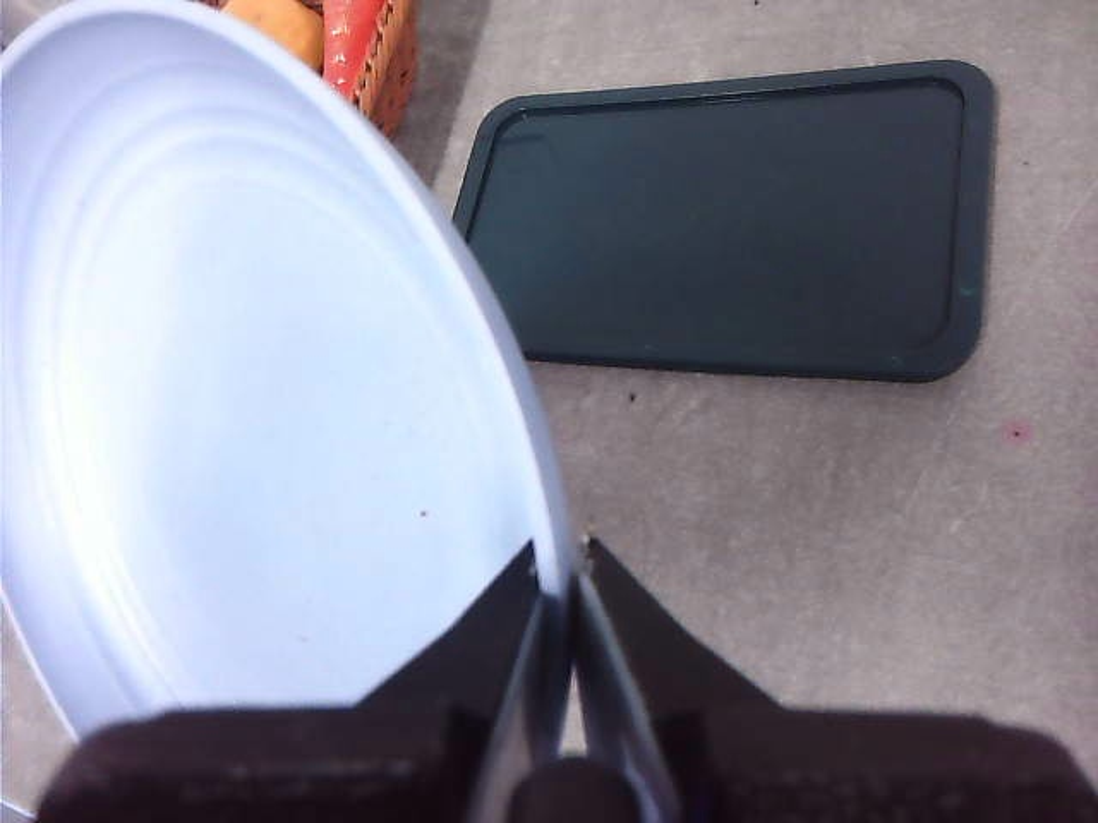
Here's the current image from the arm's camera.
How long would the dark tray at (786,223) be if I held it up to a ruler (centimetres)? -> 27.0 centimetres
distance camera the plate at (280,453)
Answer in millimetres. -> 182 millimetres
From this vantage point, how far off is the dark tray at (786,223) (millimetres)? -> 374 millimetres
